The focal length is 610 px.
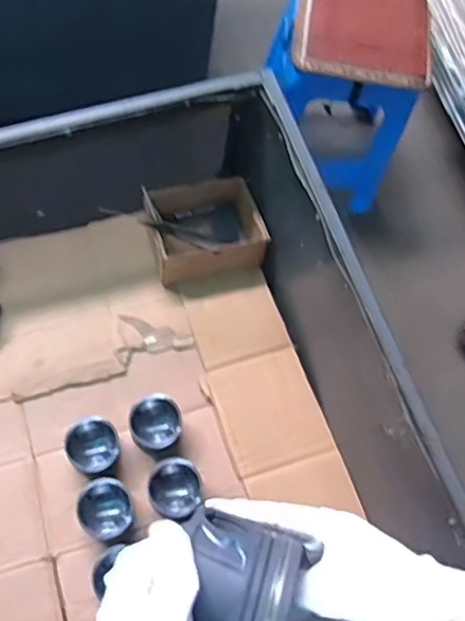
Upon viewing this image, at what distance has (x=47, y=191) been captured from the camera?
1062mm

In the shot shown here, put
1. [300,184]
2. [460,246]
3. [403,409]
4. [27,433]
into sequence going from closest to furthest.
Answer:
[403,409] → [300,184] → [27,433] → [460,246]

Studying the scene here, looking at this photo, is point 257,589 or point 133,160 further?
point 133,160

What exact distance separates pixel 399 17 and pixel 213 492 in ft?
3.257

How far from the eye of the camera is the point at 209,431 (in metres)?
1.041

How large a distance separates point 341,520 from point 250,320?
709 mm

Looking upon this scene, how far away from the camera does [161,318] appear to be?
1096mm

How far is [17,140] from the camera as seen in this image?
2.823 ft

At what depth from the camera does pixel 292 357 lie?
1.101m

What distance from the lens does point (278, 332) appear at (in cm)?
111.2

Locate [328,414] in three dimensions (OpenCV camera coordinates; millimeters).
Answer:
(160, 175, 1065)

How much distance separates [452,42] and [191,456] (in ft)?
3.943

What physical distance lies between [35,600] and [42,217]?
0.638m

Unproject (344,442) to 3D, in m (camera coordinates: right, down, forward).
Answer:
(0.181, 0.216, 1.041)

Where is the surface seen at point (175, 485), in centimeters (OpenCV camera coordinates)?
(-9.4, 27.6, 97.1)

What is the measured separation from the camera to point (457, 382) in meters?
1.527

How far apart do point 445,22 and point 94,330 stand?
1.172 m

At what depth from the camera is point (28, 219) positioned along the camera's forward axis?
1079 millimetres

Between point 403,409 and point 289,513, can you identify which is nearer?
point 289,513

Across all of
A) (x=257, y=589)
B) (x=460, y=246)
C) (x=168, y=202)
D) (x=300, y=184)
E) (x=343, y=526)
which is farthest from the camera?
(x=460, y=246)

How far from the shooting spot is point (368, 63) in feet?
4.179

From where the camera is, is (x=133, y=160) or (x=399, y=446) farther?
(x=133, y=160)

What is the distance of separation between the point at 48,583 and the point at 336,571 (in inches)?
27.13
